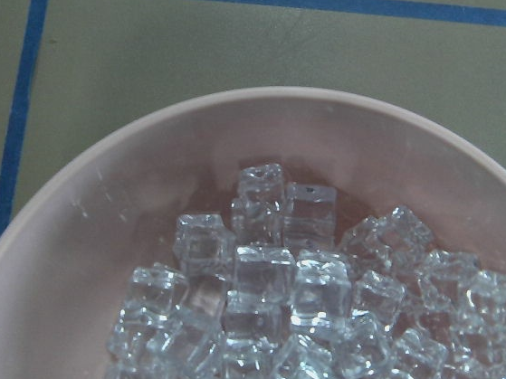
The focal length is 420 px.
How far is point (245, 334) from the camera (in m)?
0.17
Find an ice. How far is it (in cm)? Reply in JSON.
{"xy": [264, 268], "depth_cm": 17.8}
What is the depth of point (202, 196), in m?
0.18
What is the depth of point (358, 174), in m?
0.17
